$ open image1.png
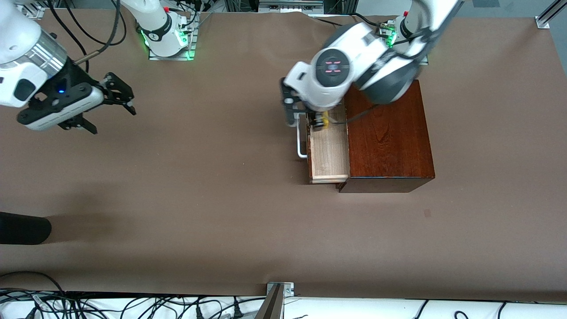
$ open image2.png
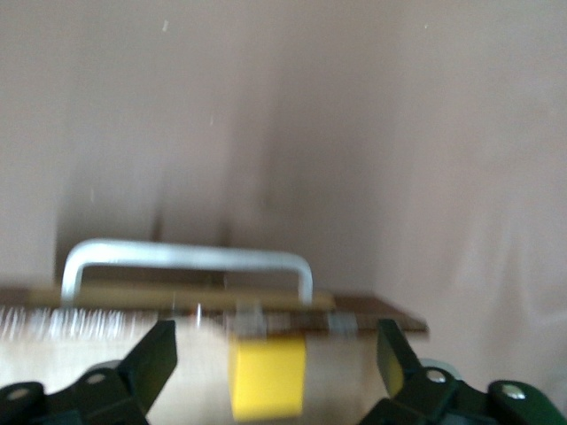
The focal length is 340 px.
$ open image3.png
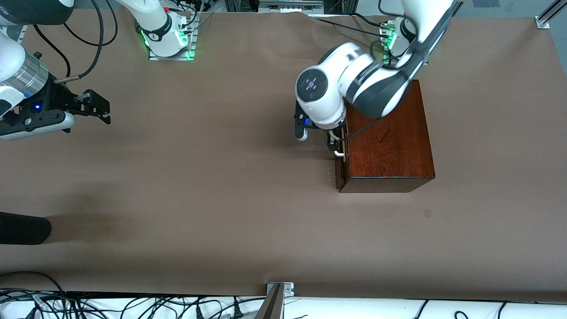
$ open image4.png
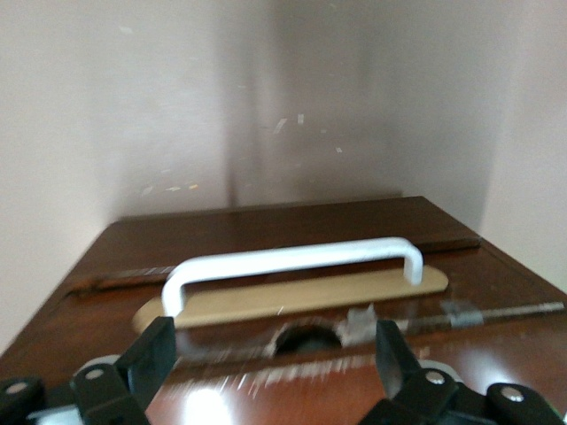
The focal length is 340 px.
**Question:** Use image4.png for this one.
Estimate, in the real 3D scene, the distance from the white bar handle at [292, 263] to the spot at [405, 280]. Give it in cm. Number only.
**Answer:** 7.8

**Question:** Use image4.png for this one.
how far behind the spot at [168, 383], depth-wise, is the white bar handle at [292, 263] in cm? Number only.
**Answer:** 4.3

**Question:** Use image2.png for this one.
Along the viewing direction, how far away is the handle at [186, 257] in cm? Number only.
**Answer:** 36.9

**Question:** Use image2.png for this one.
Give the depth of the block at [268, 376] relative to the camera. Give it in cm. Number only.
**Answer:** 29.9

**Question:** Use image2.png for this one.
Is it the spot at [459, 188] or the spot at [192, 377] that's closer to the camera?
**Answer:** spot at [192, 377]

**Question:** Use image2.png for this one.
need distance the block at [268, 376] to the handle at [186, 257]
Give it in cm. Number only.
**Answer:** 15.0

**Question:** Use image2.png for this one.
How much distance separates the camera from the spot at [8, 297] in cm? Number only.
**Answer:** 26.0

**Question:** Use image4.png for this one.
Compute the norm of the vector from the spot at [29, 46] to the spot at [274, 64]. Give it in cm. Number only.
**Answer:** 19.9

